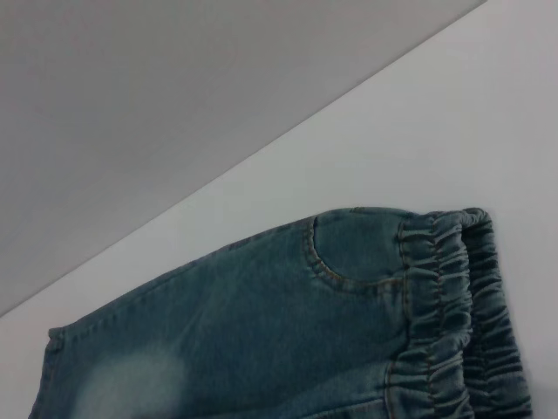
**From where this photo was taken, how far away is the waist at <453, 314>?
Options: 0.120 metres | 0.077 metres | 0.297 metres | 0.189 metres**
0.297 metres

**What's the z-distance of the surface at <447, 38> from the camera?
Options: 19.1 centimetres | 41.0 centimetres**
41.0 centimetres

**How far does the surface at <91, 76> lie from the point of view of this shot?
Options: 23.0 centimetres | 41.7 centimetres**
41.7 centimetres

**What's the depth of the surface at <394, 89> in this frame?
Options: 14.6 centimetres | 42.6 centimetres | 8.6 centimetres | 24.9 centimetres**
42.6 centimetres

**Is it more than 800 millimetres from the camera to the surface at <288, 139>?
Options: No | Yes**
No

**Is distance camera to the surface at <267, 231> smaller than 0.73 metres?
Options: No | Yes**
Yes

